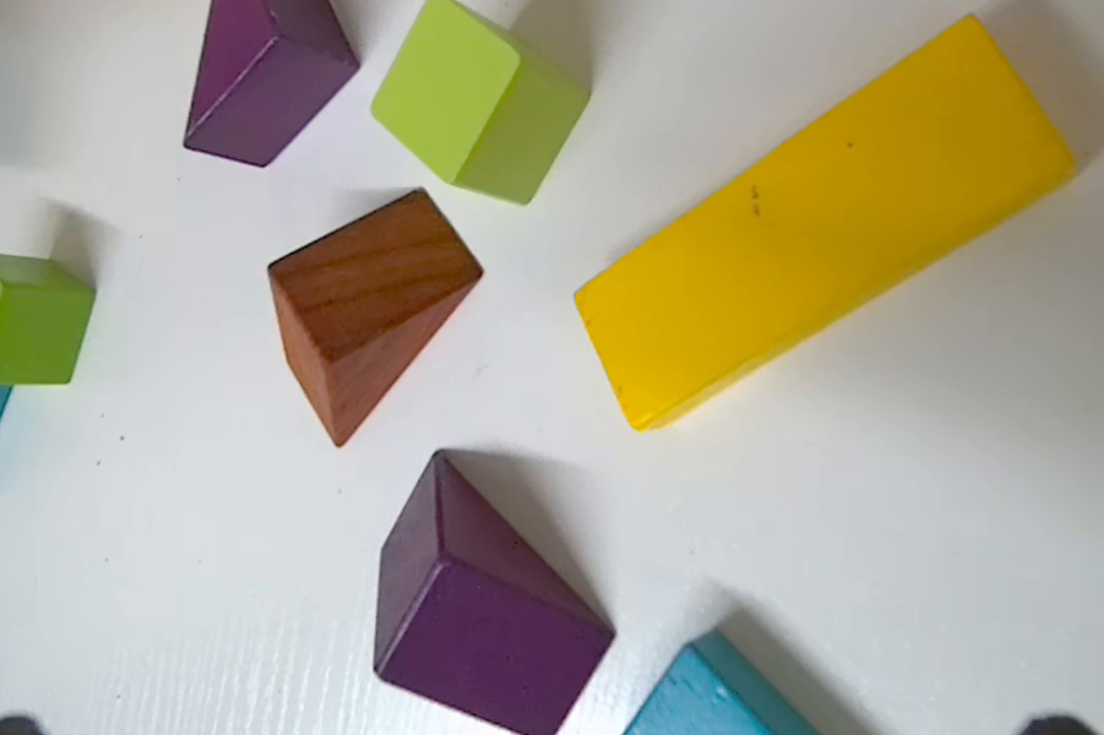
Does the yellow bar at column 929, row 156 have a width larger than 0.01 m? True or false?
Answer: true
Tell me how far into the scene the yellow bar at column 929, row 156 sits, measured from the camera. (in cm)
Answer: 16.7 cm
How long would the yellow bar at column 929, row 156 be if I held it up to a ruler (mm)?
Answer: 87 mm
